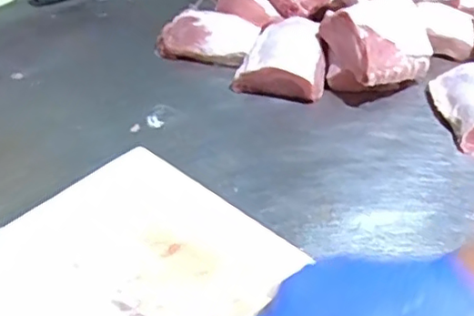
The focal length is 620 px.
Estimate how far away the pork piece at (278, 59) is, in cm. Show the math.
Opposite edges: (234, 73), (326, 73)
True size ~ 15.2 cm
Apparent size = 326 - 234 = 92 px
Depth = focal length * true size / apparent size = 620 * 15.2 / 92 = 102.4 cm
